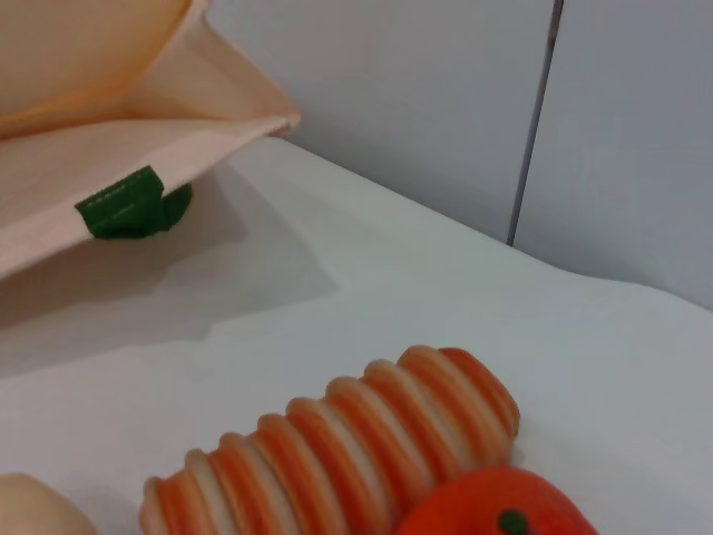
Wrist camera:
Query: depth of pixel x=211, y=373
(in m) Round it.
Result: Maybe 0.33 m.
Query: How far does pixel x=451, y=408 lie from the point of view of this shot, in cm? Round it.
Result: The camera is 25 cm from pixel x=451, y=408.
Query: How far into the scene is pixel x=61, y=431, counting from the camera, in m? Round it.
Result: I'd say 0.30 m.
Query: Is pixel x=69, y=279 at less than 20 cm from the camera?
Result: no
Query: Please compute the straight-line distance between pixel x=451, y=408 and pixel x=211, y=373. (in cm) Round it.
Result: Approximately 13 cm.
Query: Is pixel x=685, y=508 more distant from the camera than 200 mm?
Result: yes
